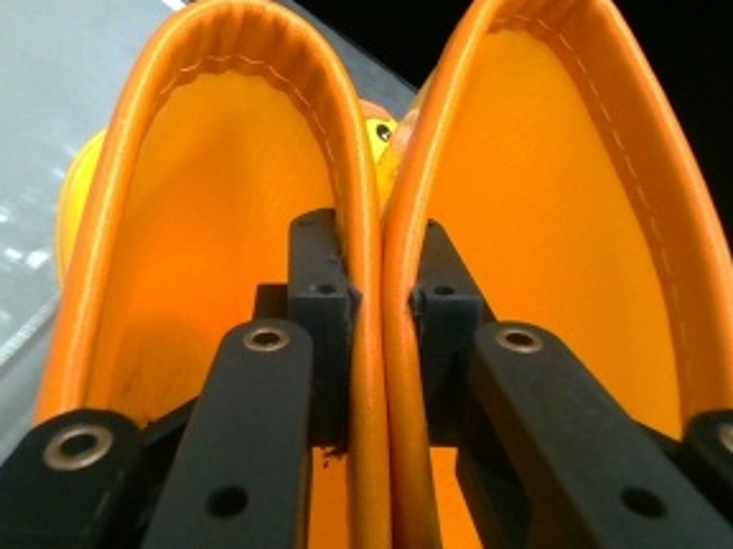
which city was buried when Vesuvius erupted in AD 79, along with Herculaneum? Pompeii was buried in that eruption.
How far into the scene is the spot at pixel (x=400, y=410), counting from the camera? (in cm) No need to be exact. 8
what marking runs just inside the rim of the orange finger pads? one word Stitching
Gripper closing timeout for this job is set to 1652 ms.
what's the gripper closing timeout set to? 1652 ms
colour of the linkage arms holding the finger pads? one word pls Black
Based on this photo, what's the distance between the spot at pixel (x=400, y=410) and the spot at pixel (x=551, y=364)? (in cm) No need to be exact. 2
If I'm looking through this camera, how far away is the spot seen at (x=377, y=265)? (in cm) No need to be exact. 9
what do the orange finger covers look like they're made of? They look like a smooth leather-like material, possibly vinyl.
